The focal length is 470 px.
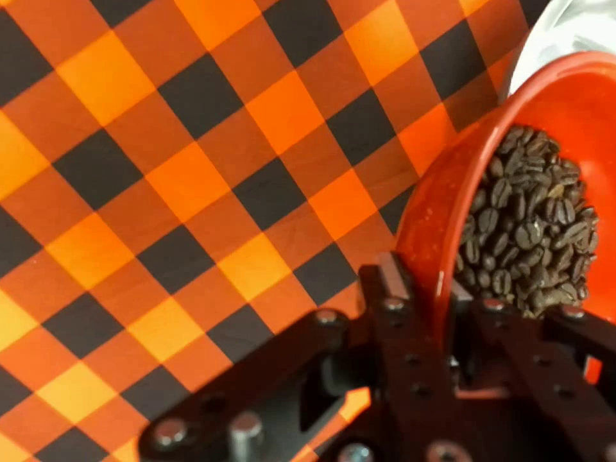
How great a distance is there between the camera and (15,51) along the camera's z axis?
27.4 centimetres

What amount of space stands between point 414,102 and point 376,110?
2.9 centimetres

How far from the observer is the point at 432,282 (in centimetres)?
14.4

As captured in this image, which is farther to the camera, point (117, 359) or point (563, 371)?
point (117, 359)

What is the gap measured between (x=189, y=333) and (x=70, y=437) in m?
0.126

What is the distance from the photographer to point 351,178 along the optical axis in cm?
34.5

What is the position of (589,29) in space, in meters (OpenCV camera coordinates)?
(0.197, -0.141, 0.325)

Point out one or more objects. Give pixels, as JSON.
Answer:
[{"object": "beans", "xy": [526, 225]}]

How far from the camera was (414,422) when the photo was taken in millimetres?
79

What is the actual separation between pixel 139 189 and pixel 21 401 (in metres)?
0.187

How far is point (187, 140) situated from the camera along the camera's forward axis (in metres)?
0.310

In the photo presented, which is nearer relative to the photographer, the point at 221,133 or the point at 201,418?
the point at 201,418

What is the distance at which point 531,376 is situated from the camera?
0.092 meters

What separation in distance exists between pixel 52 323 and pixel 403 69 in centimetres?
30.4

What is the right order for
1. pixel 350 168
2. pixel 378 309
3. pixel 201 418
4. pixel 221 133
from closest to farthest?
pixel 201 418, pixel 378 309, pixel 221 133, pixel 350 168

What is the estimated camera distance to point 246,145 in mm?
320

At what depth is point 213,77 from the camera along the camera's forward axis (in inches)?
11.84

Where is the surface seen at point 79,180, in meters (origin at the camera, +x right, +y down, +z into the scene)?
(-0.147, -0.032, 0.305)
